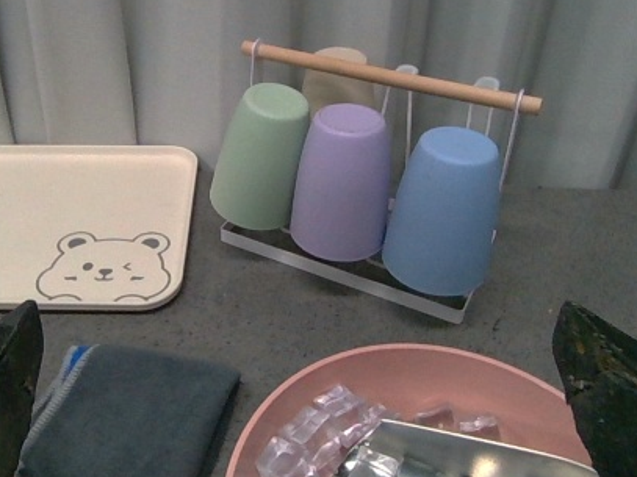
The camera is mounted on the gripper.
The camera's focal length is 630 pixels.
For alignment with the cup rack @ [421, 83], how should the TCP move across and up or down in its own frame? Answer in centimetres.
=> In the tool frame, pointing the fingers straight at the cup rack @ [421, 83] calls for a shift of 14.1 cm right and 11.5 cm down.
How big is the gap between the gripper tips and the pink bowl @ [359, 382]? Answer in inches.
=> Close to 10.4 in.
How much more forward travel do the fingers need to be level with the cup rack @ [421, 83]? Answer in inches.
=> Something like 15.6 in.
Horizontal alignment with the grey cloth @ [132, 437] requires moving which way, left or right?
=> I'm going with left.
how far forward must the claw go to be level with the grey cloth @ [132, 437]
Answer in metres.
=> The grey cloth @ [132, 437] is 0.179 m ahead.
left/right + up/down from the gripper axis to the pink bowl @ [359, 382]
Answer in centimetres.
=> It's 6.0 cm right and 19.9 cm down in the gripper's frame.
